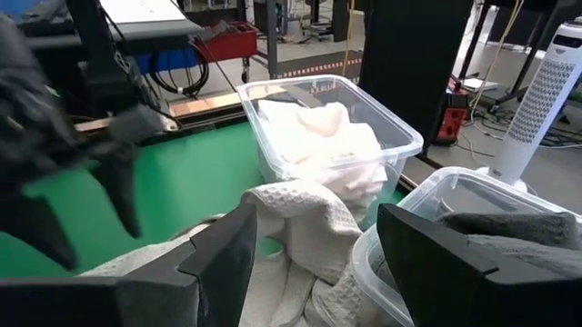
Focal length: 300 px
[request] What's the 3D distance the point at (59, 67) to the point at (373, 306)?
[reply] Around 97 cm.
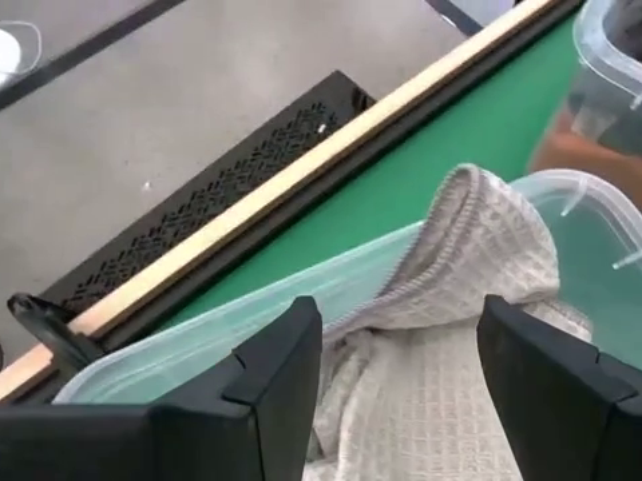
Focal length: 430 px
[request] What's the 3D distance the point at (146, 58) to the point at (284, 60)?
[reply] Around 50 cm.
